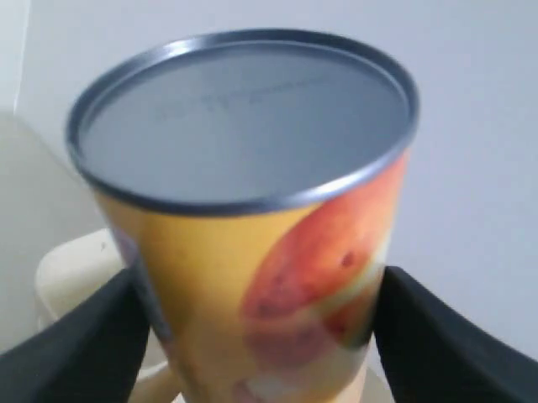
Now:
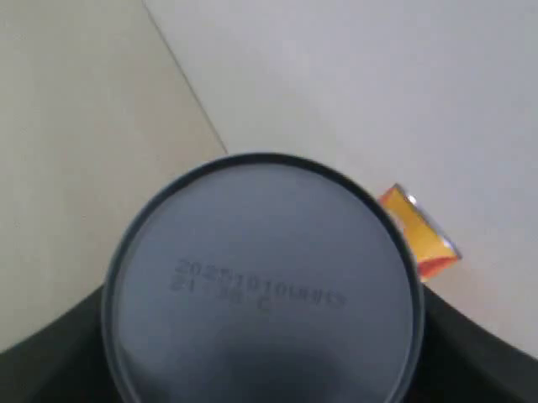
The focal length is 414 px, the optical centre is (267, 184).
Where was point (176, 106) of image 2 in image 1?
[66, 198]
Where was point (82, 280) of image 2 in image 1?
[20, 324]
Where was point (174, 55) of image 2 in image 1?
[57, 164]
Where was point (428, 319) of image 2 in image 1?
on the gripper
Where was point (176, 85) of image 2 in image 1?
[63, 184]
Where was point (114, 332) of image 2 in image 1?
on the gripper
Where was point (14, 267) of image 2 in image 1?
out of view
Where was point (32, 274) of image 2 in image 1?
out of view
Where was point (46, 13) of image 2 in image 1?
out of view
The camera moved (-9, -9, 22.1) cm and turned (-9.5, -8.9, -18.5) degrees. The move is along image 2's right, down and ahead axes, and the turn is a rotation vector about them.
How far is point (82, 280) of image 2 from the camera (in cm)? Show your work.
Same point in image 1: (20, 324)
Lens distortion: small
Corrected for the turn = (20, 324) rotated by (9.5, 8.9, 18.5) degrees = (87, 178)
Shift in y = 178 - 280 = -102 px
Pixels from centre = 178 - 184 = -6 px
Depth = (focal length * move down - pixels from centre * move ahead) / shift = (414 * (-9) - (-6) * 22.1) / (-102) = (-3726 - (-132.6)) / (-102) = -3593.4 / (-102) = 35.2 cm
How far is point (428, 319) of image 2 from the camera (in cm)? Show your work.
Same point in image 1: it moves with the camera, so can't triangulate
Estimated depth ~ 8.8 cm
